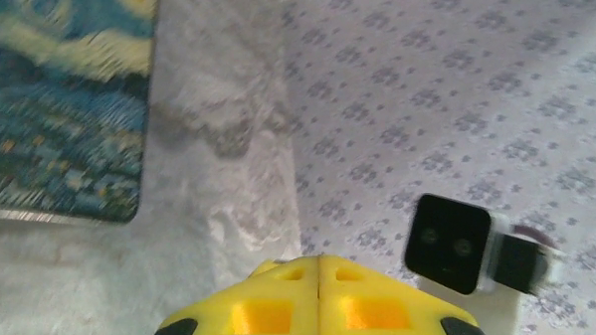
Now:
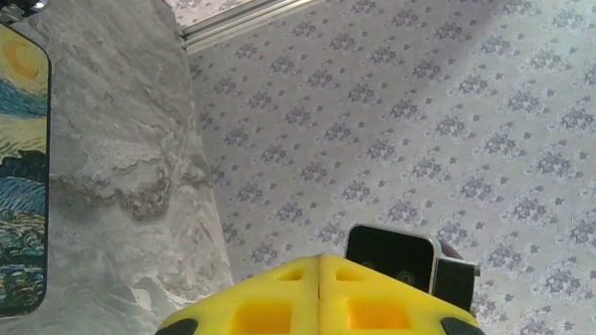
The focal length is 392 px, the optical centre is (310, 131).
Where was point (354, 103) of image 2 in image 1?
[449, 70]
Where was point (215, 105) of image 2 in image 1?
[302, 55]
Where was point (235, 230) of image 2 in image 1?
[306, 181]
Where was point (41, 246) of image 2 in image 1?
[136, 164]
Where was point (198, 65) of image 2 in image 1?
[290, 12]
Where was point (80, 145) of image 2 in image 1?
[175, 76]
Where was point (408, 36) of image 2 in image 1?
[524, 0]
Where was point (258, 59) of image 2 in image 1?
[352, 11]
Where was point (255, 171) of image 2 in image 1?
[334, 126]
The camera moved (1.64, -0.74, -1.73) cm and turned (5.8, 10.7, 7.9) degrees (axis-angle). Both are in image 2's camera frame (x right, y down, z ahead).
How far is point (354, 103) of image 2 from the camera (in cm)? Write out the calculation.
Same point in image 1: (449, 70)
Lens distortion: small
Corrected for the turn = (449, 70) rotated by (-5.8, -10.7, -7.9) degrees = (364, 99)
Parallax in x = 364 − 354 = 10 px
Pixels from centre = 364 − 310 = 54 px
Depth = (focal length × move right − pixels from centre × move ahead) / parallax = (392 × 1.64 − 54 × (-1.73)) / 10 = (642.88 − (-93.42)) / 10 = 736.3 / 10 = 73.6 cm
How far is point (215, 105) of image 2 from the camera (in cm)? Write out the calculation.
Same point in image 1: (302, 55)
Lens distortion: small
Corrected for the turn = (302, 55) rotated by (-5.8, -10.7, -7.9) degrees = (221, 101)
Parallax in x = 221 − 215 = 6 px, too small to triangulate
Estimated depth ≈ 80.7 cm
